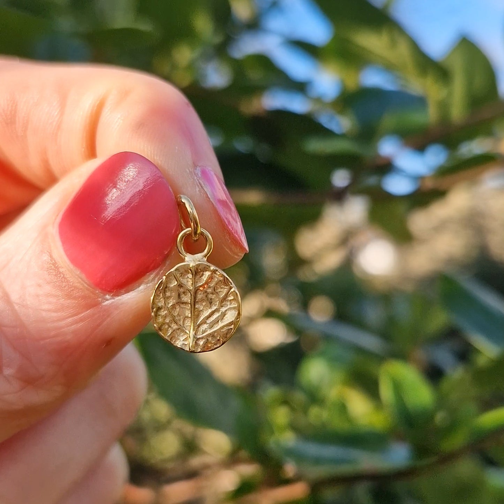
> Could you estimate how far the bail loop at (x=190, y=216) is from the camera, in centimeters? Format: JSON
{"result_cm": 7.4}
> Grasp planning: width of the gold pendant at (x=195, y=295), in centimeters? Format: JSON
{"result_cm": 0.9}
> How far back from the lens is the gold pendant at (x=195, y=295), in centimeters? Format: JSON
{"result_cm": 7.4}
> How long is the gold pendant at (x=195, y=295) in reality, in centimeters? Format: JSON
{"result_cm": 1.5}
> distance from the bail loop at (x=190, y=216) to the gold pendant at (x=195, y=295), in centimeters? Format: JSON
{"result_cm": 0.8}
